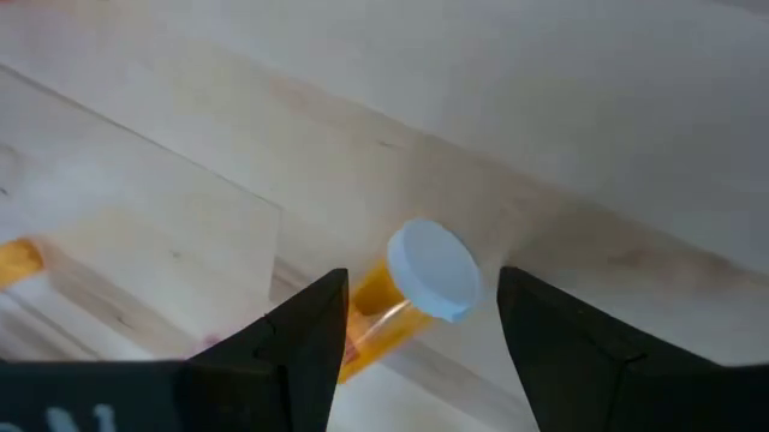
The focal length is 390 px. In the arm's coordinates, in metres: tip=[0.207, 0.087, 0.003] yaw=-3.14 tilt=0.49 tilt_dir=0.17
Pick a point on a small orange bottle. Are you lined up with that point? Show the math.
Small orange bottle: pixel (415, 288)
Going straight down, the gripper lands at: (427, 286)
Offset right in the picture ≈ -0.001 m
Offset up in the picture ≈ 0.002 m
Picture right, in the arm's axes = (cos(yaw), sin(yaw)) = (cos(-3.14), sin(-3.14)) = (-1.000, -0.002)
Picture up, in the arm's axes = (-sin(yaw), cos(yaw)) = (0.002, -1.000)
Move = offset right × picture right + offset up × picture up = -0.001 × (-1.000, -0.002) + 0.002 × (0.002, -1.000) = (0.001, -0.002) m
Goal = tip + move = (0.207, 0.087) + (0.001, -0.002) = (0.208, 0.085) m
Length of the move = √(0.001² + (-0.002)²) = 0.002 m
Lined up (within 0.02 m)? 0.002 < 0.02, so yes
